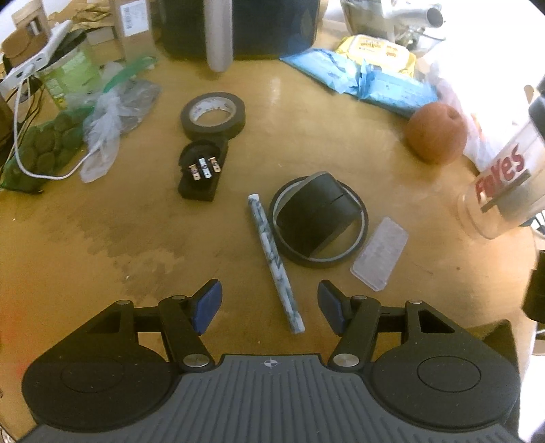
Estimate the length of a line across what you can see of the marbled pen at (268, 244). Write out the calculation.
Physical span: about 11.8 cm
Endpoints: (251, 194), (299, 333)
Span in the image = sqrt((299 - 251)^2 + (333 - 194)^2) = 147 px
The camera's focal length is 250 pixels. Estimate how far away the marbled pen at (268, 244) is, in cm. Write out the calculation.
Depth = focal length * physical span / span in the image = 250 * 11.8 / 147 = 20.1 cm
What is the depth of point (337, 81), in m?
0.287
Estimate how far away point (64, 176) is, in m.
0.233
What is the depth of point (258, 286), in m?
0.199
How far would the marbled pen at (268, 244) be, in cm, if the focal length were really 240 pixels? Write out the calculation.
Depth = focal length * physical span / span in the image = 240 * 11.8 / 147 = 19.3 cm
